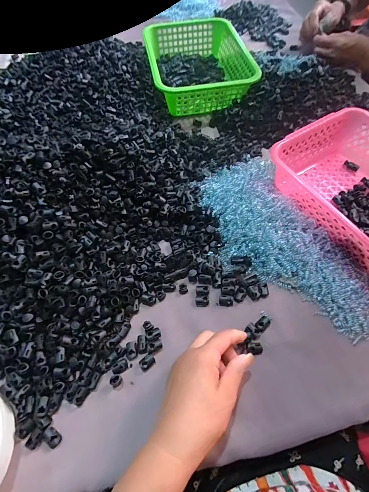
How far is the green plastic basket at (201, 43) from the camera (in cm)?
63.7
